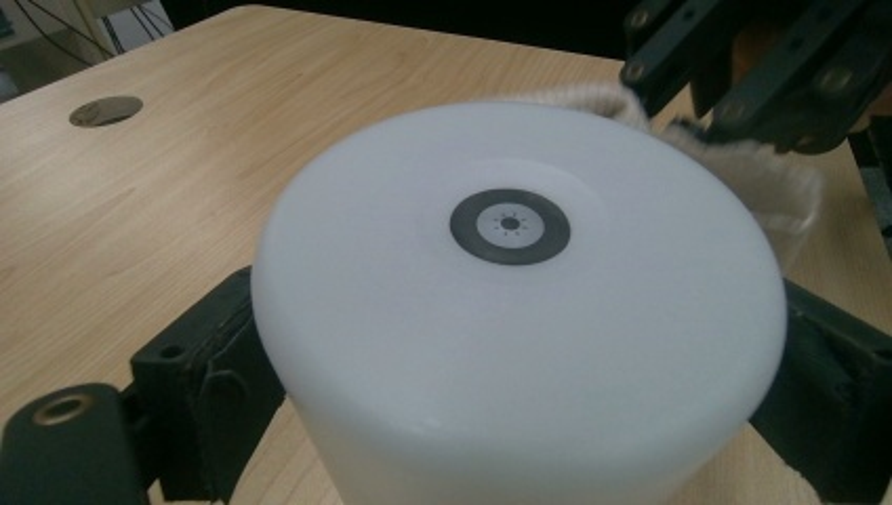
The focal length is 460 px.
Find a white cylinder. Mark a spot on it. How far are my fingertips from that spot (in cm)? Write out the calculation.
Where the fingertips would meet: pixel (485, 283), depth ≈ 11.4 cm
White cylinder: pixel (516, 316), depth ≈ 5.7 cm
Forward = object depth - fingertip depth = 5.7 - 11.4 = -5.7 cm
Right of the fingertips ≈ -0.1 cm
Down from the fingertips ≈ 0.0 cm
Straight-line distance = √(forward² + right² + down²) = √((-5.7)² + (-0.1)² + 0.0²) = 5.7 cm
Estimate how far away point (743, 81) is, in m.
0.12
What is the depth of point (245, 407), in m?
0.07
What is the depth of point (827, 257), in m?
0.24
